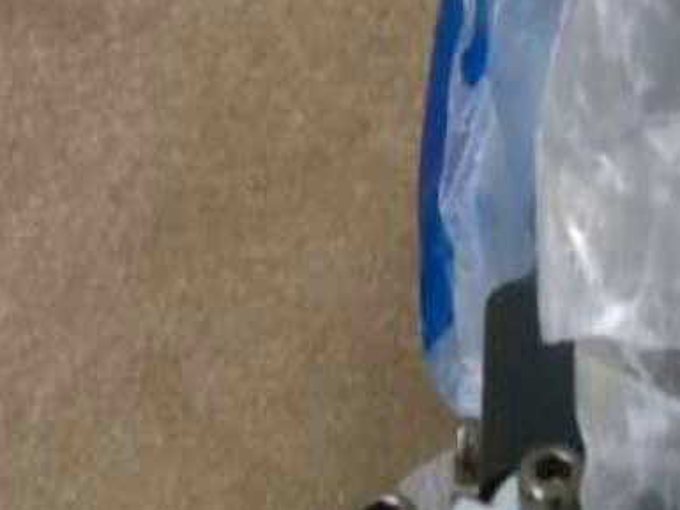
How far back from the lens is pixel (211, 360)? No need to be exact. 0.41 metres
Find the real distance, not the image one, between pixel (131, 41) and pixel (299, 378). No need to be exact. 0.15 metres
Guess how far pixel (285, 150) is from the lens. No need to be exact. 0.44 metres
depth of pixel (15, 339)
No need to be exact. 0.40 metres
How far into the scene is pixel (205, 94), counting from the camera? No need to be exact. 0.44 metres
Looking at this photo, what's the depth of pixel (299, 378)? No need to be exact. 0.41 metres
Pixel (131, 41) is how far from the camera? No need to be exact. 0.44 metres
